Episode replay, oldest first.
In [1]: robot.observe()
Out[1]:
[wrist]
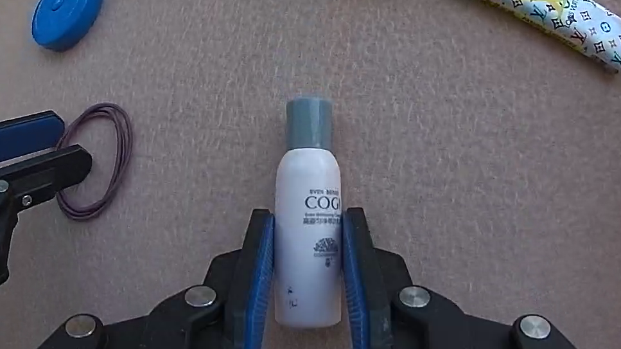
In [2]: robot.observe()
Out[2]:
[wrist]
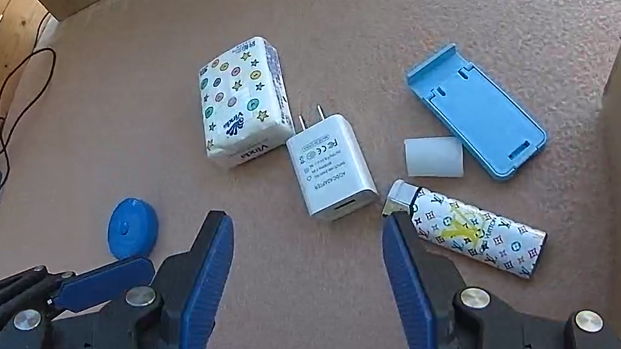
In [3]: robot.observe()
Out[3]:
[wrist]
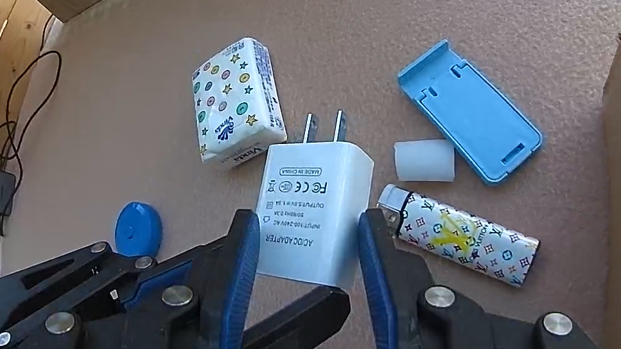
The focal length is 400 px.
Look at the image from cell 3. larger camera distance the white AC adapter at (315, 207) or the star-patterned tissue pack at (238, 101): star-patterned tissue pack
